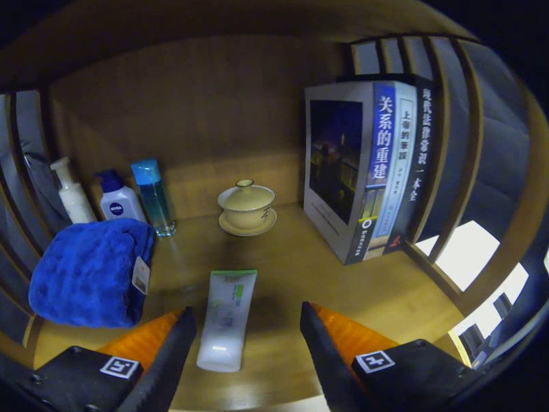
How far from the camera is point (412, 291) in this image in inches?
9.70

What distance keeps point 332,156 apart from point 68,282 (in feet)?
1.326

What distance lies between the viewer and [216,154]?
0.370 m

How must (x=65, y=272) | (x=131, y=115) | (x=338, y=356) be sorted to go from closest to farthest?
(x=338, y=356) < (x=65, y=272) < (x=131, y=115)

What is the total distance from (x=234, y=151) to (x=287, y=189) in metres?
0.134

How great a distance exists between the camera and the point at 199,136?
34.5 centimetres

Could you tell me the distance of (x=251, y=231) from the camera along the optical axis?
14.09 inches

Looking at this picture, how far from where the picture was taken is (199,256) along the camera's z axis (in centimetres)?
32.9

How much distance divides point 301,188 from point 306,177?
0.048m

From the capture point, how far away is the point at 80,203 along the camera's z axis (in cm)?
29.1

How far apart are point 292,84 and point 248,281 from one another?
0.368 meters

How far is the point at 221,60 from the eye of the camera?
0.933 feet

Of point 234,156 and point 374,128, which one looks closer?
point 374,128

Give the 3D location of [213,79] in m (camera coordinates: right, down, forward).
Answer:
(-0.090, -0.239, 0.300)

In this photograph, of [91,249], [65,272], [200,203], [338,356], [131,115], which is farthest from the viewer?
[200,203]

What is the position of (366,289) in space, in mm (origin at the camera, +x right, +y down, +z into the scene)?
(126, 122, 261)

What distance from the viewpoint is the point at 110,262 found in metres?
0.218

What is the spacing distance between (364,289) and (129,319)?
29.3 centimetres

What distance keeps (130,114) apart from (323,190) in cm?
34.8

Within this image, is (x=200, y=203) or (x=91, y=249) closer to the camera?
(x=91, y=249)

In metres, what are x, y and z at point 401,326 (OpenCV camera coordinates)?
(0.161, 0.158, 0.200)

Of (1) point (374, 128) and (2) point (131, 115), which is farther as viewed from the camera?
(2) point (131, 115)

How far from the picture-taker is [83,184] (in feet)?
1.029
